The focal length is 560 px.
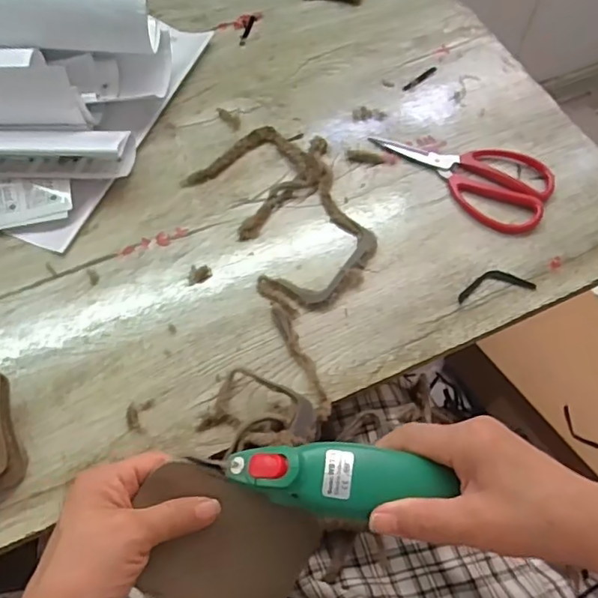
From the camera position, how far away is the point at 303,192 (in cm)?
57.7

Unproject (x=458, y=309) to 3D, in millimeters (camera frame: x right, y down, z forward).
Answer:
(147, 10, 513)

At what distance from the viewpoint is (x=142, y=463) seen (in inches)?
13.24

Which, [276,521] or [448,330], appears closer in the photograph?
[276,521]

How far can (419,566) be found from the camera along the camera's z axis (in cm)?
44.1

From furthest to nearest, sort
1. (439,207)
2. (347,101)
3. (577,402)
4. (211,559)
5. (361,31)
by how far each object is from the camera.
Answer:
(577,402) → (361,31) → (347,101) → (439,207) → (211,559)

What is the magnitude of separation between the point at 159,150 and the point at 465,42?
0.41 meters

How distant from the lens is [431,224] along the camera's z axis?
559 millimetres

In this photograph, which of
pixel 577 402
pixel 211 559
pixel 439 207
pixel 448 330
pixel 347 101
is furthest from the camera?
pixel 577 402

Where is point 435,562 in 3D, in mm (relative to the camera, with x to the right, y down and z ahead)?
(107, 207, 438)

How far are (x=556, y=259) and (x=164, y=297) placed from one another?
0.38m

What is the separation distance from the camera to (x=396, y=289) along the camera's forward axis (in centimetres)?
52.3

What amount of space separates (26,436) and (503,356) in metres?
0.77

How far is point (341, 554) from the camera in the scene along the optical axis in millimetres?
455

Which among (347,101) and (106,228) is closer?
(106,228)

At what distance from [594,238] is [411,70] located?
0.29 metres

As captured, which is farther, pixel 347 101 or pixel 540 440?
pixel 540 440

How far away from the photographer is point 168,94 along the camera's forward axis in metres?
0.62

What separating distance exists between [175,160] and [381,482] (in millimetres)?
420

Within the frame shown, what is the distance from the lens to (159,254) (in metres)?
0.54

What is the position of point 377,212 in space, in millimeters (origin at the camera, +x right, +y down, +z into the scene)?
(80, -88, 566)

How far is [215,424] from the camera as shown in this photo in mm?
455

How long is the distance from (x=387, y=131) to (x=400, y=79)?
8.7 centimetres
